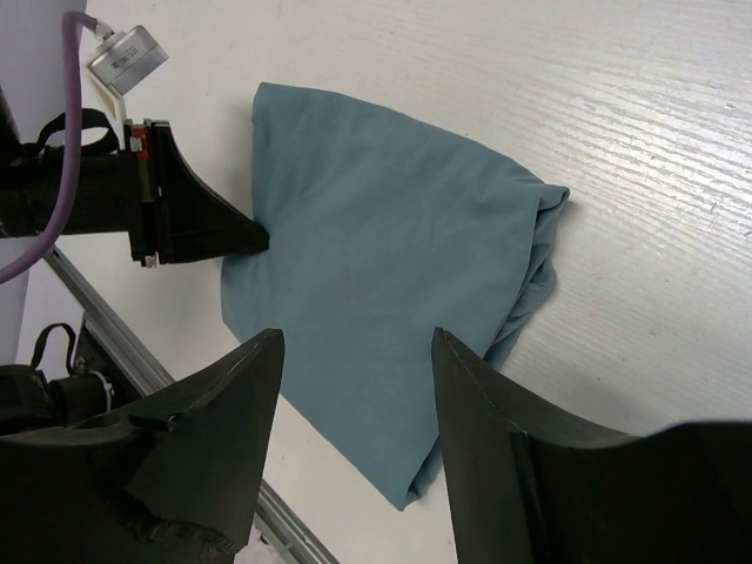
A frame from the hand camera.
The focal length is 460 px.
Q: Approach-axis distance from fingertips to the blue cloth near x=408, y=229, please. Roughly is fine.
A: 6 inches.
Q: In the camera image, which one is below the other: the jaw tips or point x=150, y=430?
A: Point x=150, y=430.
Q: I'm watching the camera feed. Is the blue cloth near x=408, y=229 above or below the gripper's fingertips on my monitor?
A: Above.
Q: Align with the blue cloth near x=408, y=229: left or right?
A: Right.
